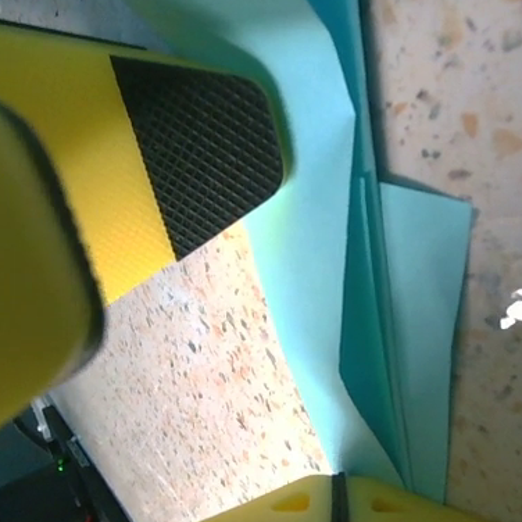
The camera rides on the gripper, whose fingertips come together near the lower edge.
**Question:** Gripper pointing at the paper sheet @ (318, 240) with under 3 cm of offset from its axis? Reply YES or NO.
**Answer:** NO

